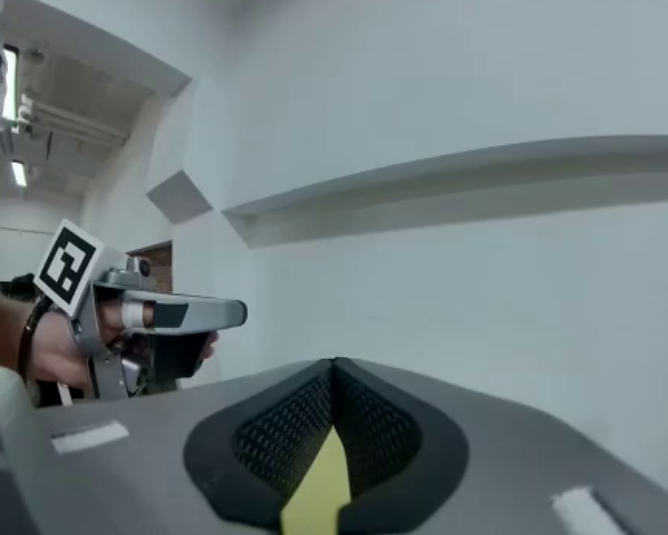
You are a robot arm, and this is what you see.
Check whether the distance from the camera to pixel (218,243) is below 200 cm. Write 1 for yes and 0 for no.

1

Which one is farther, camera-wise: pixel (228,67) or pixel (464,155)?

pixel (228,67)

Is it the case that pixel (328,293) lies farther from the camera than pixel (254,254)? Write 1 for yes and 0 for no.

0

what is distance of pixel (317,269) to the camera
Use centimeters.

87.0

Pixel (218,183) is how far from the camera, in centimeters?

89.8

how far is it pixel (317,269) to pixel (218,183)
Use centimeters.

56.6

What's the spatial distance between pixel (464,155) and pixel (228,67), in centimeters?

128.2

